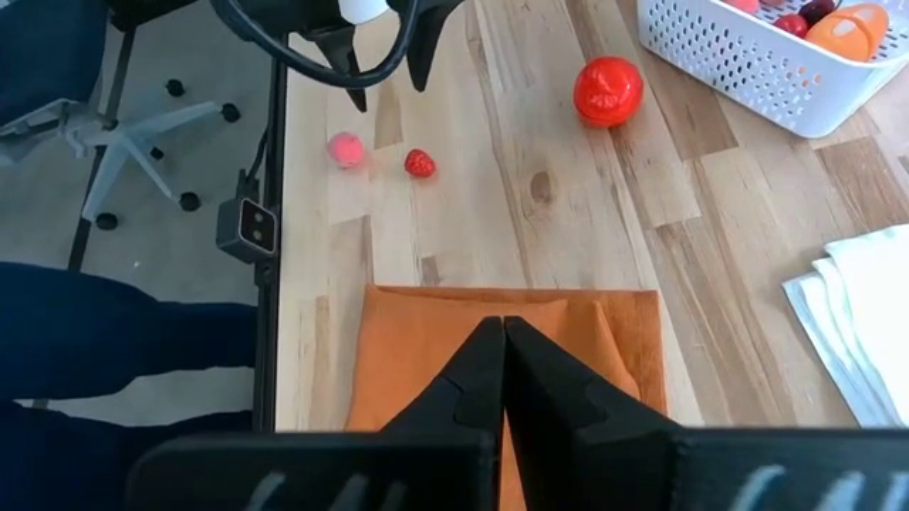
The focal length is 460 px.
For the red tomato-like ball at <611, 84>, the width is 5.2 cm.
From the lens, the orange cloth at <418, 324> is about 35.9 cm away.
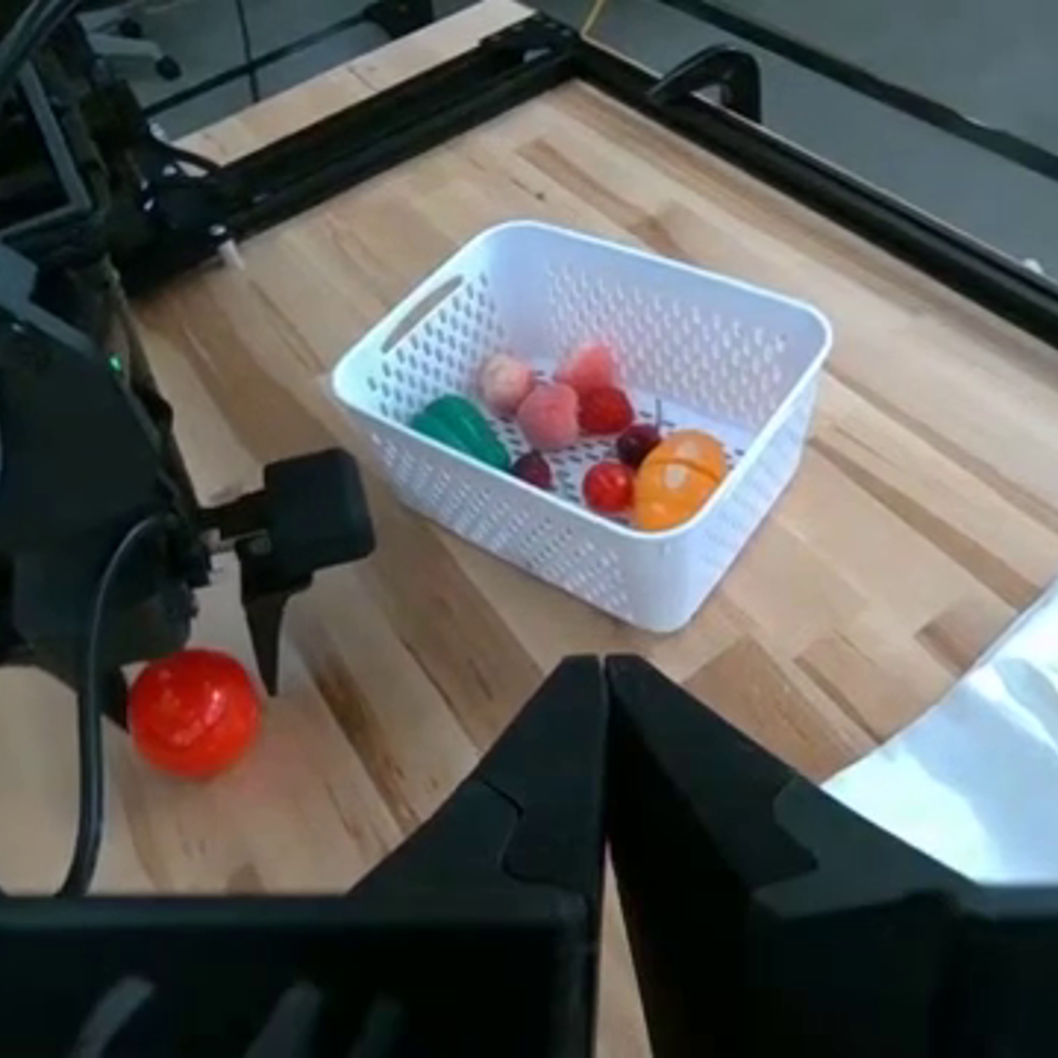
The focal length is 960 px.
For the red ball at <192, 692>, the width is 5.1 cm.
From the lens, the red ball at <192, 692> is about 39.4 cm away.
